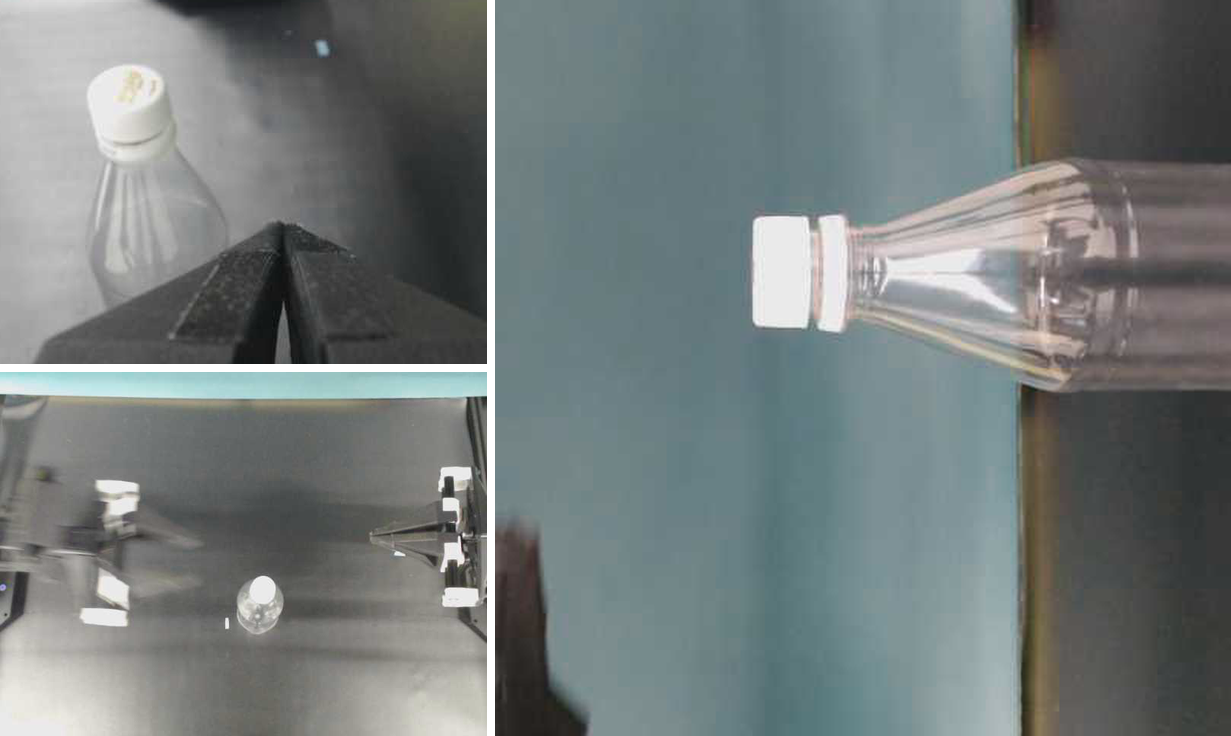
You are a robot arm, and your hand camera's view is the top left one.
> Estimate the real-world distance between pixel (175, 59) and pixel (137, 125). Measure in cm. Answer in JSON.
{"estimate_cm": 34.8}
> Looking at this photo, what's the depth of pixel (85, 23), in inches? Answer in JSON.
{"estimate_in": 28.8}
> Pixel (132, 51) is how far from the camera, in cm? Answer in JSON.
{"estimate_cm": 69.1}
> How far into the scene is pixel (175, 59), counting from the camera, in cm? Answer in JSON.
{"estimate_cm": 67.8}
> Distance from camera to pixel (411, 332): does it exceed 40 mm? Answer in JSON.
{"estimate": true}
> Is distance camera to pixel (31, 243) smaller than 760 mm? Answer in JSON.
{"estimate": true}
